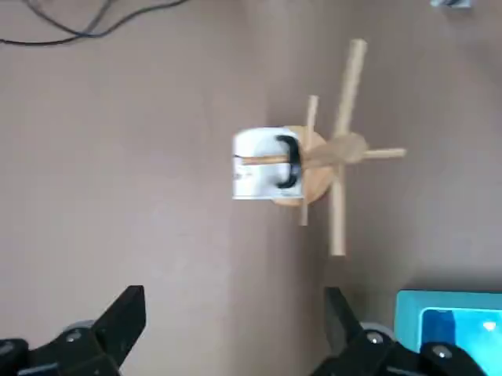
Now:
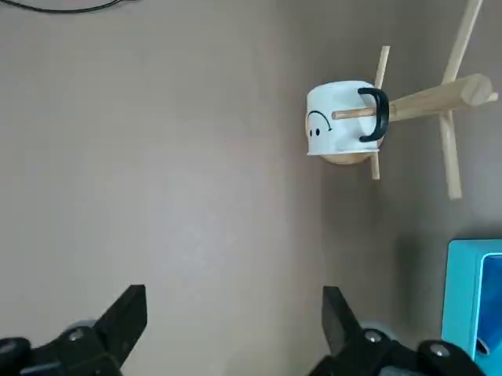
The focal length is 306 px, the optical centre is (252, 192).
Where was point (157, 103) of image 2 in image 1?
[112, 134]
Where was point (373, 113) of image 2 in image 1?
[285, 161]
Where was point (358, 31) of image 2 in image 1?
[310, 81]
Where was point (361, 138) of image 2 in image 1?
[277, 184]
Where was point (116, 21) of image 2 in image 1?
[81, 55]
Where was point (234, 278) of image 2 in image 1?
[176, 315]
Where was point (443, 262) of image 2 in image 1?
[391, 312]
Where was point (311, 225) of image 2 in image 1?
[257, 265]
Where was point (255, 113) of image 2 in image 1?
[207, 150]
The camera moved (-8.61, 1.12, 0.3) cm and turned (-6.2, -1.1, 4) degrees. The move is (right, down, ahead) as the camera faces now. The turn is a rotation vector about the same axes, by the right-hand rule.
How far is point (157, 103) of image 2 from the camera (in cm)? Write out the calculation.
In image 1: (112, 134)
Lens distortion: small
Corrected for the turn = (112, 134) rotated by (6.2, 1.1, -4) degrees = (111, 110)
Disparity in x = 111 - 157 = -46 px
Pixels from centre = 111 - 252 = -141 px
Depth = (focal length * move right - pixels from centre * move ahead) / disparity = (306 * (-8.61) - (-141) * 0.3) / (-46) = (-2634.66 - (-42.3)) / (-46) = -2592.36 / (-46) = 56.4 cm
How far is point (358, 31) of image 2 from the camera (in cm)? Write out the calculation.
In image 1: (310, 81)
Lens distortion: small
Corrected for the turn = (310, 81) rotated by (6.2, 1.1, -4) degrees = (310, 37)
Disparity in x = 310 - 358 = -48 px
Pixels from centre = 310 - 252 = 58 px
Depth = (focal length * move right - pixels from centre * move ahead) / disparity = (306 * (-8.61) - 58 * 0.3) / (-48) = (-2634.66 - 17.4) / (-48) = -2652.06 / (-48) = 55.3 cm
